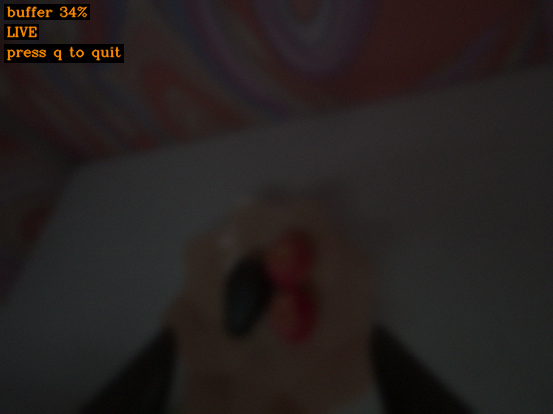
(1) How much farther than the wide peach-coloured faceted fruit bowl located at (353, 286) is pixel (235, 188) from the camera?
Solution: About 17.6 cm.
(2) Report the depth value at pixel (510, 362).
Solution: About 22.8 cm.
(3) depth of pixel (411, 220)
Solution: About 31.0 cm.
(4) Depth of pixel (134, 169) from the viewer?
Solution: About 55.7 cm.
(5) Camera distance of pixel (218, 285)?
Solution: About 33.0 cm.
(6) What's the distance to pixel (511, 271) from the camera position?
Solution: About 25.7 cm.
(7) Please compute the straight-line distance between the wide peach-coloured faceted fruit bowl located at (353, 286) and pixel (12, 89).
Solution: About 78.7 cm.
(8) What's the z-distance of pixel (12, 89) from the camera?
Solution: About 50.0 cm.
